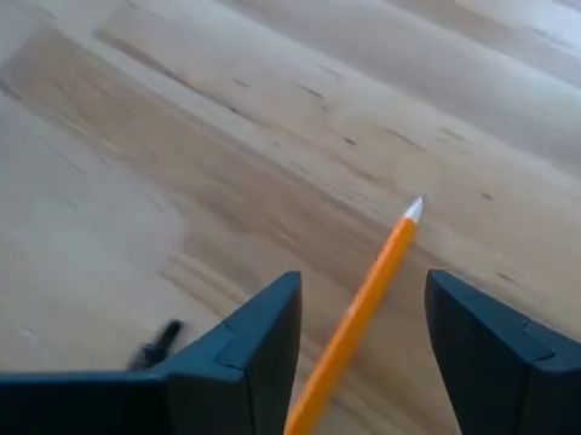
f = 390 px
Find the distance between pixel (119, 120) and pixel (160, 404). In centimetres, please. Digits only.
16.7
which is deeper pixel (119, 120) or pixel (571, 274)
pixel (119, 120)
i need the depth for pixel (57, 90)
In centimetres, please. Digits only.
18.6
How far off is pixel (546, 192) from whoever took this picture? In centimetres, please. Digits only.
15.5
